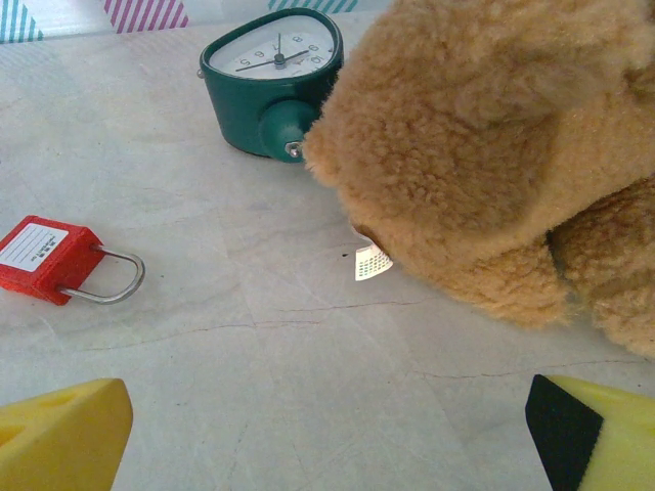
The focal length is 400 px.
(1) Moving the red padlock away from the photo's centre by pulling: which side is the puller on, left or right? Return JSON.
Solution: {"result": "left"}
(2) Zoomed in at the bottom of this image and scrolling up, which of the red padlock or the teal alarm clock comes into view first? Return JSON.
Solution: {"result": "the red padlock"}
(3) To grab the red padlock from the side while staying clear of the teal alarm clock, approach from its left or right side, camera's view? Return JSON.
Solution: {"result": "left"}
